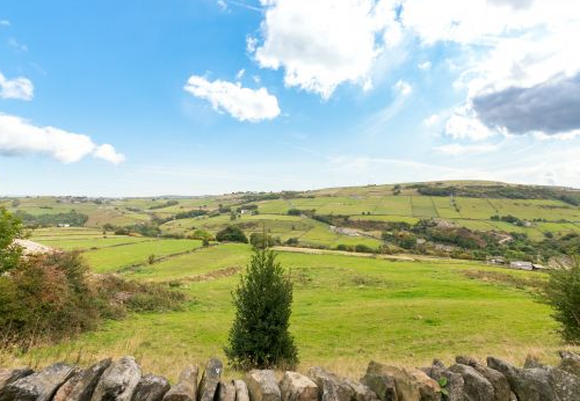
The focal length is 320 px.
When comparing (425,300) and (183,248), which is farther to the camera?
(183,248)

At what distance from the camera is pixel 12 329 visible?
15603 millimetres

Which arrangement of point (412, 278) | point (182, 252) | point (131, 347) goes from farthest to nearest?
point (182, 252), point (412, 278), point (131, 347)

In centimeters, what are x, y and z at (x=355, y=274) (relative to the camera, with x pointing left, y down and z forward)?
(-945, 1060, 4531)

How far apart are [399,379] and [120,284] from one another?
30605mm

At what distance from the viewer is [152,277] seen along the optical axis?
41259 millimetres

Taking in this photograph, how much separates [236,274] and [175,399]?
4595 cm

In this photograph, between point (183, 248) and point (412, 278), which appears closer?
point (412, 278)

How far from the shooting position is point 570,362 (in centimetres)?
419

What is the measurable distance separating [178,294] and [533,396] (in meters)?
30.5

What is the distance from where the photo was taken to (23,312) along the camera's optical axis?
1571 centimetres

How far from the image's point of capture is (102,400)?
3.31 m

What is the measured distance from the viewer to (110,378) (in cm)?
338

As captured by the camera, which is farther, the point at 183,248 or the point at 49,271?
the point at 183,248

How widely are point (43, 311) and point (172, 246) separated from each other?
170 feet

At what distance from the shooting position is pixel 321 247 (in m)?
75.5

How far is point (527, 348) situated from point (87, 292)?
23882mm

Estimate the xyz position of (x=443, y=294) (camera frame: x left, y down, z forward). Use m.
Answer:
(-16.07, 9.94, 32.66)

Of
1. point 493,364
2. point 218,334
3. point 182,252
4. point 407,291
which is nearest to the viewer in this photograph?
point 493,364

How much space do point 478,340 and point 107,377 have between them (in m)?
17.8

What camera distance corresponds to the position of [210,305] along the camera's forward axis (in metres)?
29.6

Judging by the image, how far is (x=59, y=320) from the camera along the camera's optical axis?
18089mm

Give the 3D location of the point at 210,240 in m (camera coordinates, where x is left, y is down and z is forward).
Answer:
(18.71, 9.85, 78.48)
